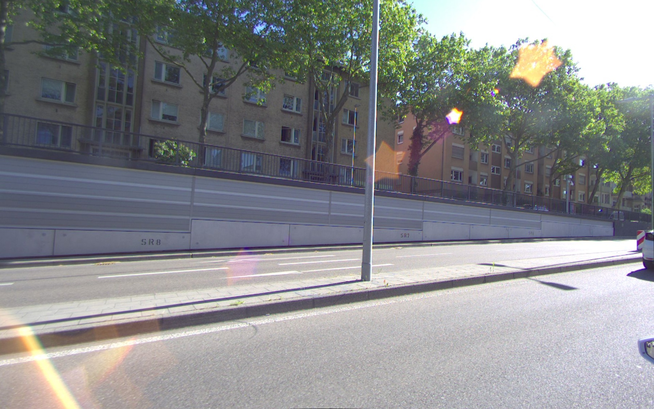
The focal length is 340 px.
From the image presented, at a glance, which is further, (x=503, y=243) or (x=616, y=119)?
(x=616, y=119)

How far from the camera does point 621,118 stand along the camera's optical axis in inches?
1532

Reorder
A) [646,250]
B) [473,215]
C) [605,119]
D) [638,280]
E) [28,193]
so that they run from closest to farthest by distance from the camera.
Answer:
[638,280] < [646,250] < [28,193] < [473,215] < [605,119]

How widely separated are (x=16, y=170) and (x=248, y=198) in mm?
7166

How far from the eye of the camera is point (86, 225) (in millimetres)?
10986

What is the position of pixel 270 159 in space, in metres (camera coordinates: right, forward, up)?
(-5.09, 28.76, 3.91)

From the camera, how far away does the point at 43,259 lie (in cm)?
990

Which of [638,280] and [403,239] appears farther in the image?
[403,239]

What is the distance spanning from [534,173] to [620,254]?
144 ft

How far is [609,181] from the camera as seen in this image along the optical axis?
60.9 metres

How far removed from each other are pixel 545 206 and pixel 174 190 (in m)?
26.1

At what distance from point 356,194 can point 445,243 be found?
591cm

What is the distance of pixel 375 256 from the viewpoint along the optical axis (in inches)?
455

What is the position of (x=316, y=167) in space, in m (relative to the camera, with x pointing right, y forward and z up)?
(-1.18, 30.90, 3.51)

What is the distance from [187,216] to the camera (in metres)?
12.6

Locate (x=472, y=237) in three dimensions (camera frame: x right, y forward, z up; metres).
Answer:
(8.93, 20.93, -1.82)

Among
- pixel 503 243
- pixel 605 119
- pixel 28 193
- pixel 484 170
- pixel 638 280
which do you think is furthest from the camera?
pixel 484 170

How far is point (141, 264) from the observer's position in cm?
959

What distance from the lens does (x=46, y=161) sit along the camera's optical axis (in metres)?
10.5

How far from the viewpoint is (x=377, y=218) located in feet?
56.1

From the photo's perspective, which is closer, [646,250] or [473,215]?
[646,250]

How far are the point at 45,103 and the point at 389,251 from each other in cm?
2328

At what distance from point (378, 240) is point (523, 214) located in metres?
13.2
